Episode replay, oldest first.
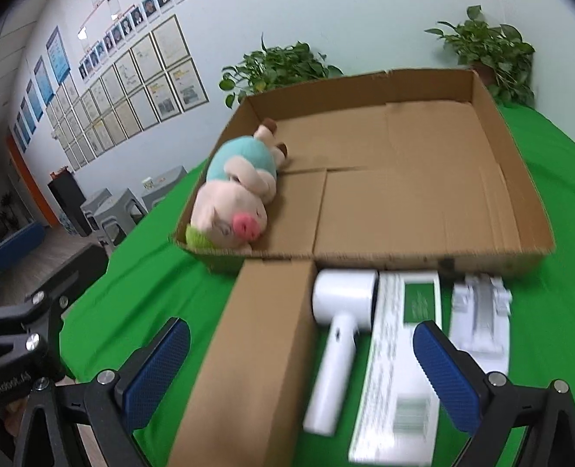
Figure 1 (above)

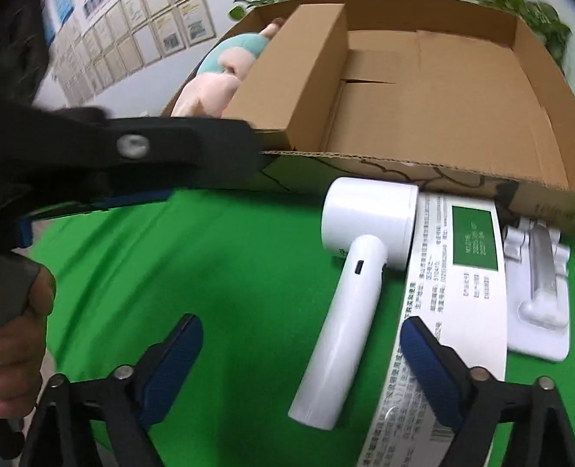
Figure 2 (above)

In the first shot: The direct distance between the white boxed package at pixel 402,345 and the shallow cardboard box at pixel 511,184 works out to 251 mm.
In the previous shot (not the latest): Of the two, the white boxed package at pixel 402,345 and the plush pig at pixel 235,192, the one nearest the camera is the white boxed package.
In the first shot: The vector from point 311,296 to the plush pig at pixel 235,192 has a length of 168 mm.
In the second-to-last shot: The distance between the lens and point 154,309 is 360 mm.
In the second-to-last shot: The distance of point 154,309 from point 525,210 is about 517 mm.
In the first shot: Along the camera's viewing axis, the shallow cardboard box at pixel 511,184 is 245 mm out.
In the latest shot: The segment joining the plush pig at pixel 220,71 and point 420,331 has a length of 331 mm.
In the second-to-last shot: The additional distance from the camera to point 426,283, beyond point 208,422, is 57 mm.
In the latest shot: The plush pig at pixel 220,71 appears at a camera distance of 277 mm.
